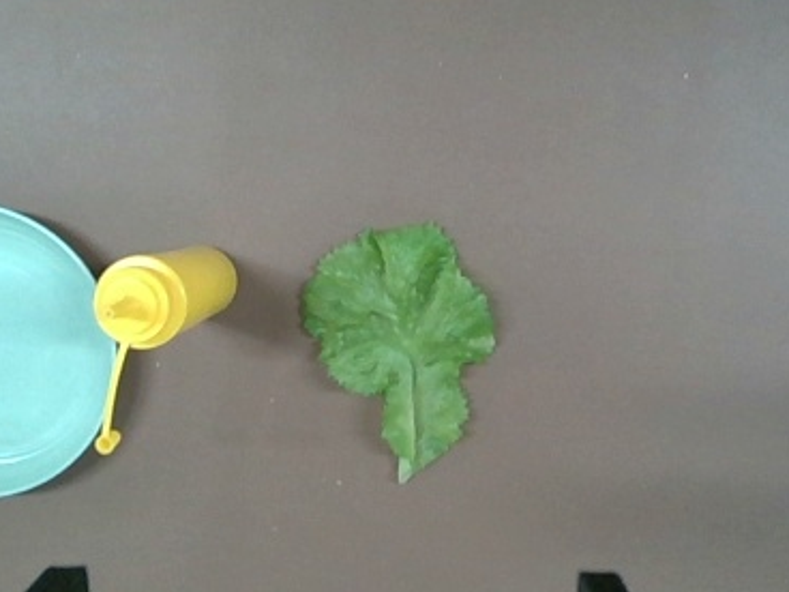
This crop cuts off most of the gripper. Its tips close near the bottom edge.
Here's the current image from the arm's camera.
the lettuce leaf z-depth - 54.6 centimetres
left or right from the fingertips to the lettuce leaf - right
